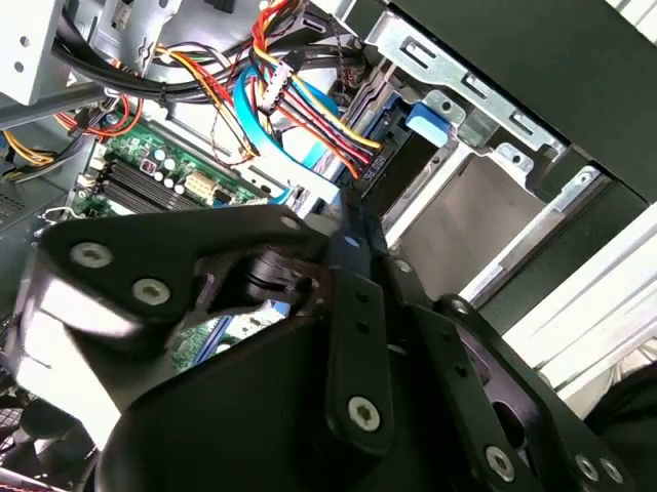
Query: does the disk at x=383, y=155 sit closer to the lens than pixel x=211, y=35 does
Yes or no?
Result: Yes
